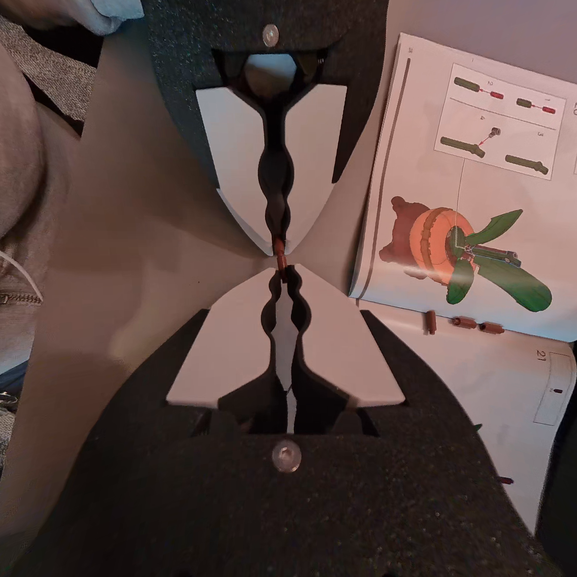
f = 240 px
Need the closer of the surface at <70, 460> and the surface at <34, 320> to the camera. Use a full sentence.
Between the surface at <70, 460> and the surface at <34, 320>, the one closer to the camera is the surface at <70, 460>.
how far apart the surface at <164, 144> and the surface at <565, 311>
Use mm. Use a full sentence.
Between the surface at <164, 144> and the surface at <565, 311>, the distance is 304mm.
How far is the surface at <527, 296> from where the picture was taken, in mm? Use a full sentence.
Seen from the camera, the surface at <527, 296> lies at a depth of 171mm.
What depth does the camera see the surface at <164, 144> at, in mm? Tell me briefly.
The surface at <164, 144> lies at roughly 166mm from the camera.
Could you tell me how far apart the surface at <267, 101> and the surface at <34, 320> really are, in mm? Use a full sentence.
The real-world distance between the surface at <267, 101> and the surface at <34, 320> is approximately 241mm.
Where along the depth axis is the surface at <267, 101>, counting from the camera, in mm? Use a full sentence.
The range from the camera to the surface at <267, 101> is 135mm.
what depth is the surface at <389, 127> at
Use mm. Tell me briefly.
The depth at the surface at <389, 127> is 177mm.
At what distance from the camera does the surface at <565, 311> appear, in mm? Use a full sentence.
Along the camera's viewing axis, the surface at <565, 311> is 172mm out.
